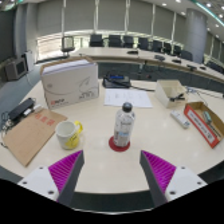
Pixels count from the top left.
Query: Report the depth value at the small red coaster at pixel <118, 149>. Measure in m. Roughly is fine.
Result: 0.46 m.
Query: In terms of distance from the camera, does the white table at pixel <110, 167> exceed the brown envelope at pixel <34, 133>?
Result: Nope.
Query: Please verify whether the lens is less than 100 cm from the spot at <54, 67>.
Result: Yep.
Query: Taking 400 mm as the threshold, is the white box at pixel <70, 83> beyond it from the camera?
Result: Yep.
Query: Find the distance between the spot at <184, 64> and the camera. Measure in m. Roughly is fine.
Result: 1.93 m.
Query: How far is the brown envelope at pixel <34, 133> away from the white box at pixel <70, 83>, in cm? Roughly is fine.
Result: 32 cm.
